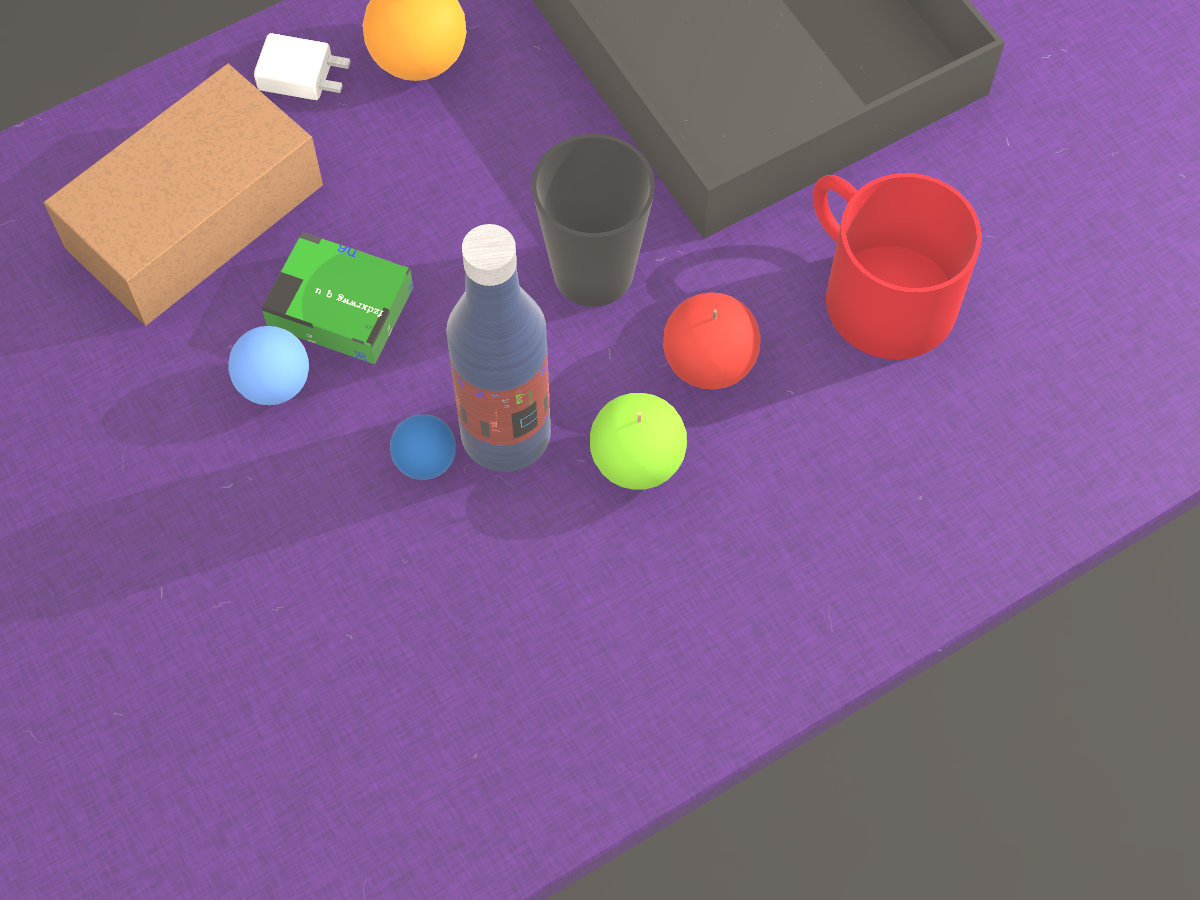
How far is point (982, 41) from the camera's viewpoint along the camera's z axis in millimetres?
1358

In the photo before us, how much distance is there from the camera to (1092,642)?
6.809 feet

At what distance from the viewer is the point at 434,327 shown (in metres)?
1.308

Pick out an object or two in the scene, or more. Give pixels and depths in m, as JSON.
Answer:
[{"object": "mug", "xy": [902, 251], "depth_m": 1.331}, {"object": "bottle", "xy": [498, 357], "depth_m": 1.128}]

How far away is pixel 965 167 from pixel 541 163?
0.326 meters

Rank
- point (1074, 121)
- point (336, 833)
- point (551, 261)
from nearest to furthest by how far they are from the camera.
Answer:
point (336, 833), point (551, 261), point (1074, 121)

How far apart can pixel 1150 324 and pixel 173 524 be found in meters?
0.672

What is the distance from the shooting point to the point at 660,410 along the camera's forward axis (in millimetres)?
1220

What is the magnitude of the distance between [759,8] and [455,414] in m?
0.401

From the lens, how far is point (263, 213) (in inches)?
52.12

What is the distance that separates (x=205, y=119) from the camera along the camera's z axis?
131.0 centimetres

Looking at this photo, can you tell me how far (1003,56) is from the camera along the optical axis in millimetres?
1410

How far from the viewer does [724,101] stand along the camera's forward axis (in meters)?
1.388

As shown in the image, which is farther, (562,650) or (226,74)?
(226,74)

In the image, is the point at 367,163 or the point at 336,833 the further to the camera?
the point at 367,163

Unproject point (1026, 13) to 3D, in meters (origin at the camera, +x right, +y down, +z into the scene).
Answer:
(0.318, -0.326, 1.427)

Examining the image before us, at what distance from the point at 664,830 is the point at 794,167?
34.94 inches

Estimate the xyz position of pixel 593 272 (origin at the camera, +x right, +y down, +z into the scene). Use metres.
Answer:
(-0.004, -0.117, 1.264)
